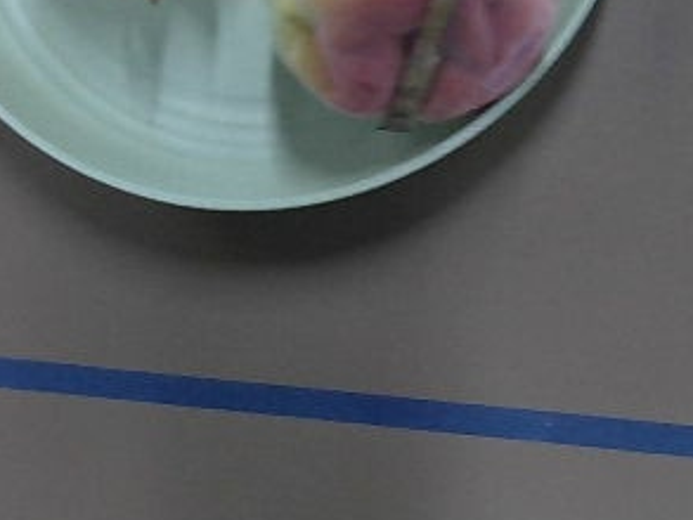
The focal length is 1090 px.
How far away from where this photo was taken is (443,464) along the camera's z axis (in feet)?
1.16

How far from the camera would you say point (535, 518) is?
1.145 feet

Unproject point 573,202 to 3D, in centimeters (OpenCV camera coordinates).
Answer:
(7.4, -1.9, 35.3)

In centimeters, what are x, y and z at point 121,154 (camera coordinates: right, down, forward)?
(-7.0, -3.3, 35.0)

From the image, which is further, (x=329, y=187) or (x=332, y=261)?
(x=332, y=261)

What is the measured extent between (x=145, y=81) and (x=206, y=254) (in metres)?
0.06

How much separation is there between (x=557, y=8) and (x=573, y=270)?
0.08 metres

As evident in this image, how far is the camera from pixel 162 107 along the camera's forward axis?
364 mm

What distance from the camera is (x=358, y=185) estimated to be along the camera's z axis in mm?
331

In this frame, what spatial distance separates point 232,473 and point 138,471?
32 millimetres

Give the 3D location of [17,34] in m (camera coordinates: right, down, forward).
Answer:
(-0.106, -0.073, 0.365)

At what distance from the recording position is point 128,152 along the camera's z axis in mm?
352

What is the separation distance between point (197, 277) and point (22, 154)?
0.07 metres

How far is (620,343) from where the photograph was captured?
349 millimetres

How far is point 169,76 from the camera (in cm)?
36.5

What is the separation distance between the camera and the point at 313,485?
35.8 centimetres

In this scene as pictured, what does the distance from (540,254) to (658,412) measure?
6.4cm

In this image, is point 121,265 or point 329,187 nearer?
point 329,187

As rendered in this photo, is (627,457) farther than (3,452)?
No

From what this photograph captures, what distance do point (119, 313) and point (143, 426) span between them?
39 millimetres

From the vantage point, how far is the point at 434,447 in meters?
0.35
